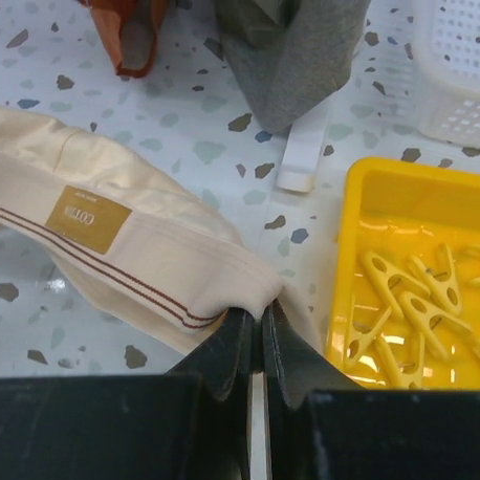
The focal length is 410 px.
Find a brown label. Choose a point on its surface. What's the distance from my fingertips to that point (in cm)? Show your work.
Where the fingertips would meet: pixel (258, 307), depth ≈ 14.9 cm
Brown label: pixel (84, 217), depth ≈ 17.2 cm
Forward = object depth − fingertip depth = 17.2 − 14.9 = 2.3 cm
Right of the fingertips ≈ -7.3 cm
Down from the fingertips ≈ -3.5 cm
Total distance = √(forward² + right² + down²) = √(2.3² + (-7.3)² + (-3.5)²) = 8.4 cm
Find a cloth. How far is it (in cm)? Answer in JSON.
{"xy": [173, 264], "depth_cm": 14.7}
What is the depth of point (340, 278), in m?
0.268
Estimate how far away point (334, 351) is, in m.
0.251
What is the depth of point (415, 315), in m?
0.304
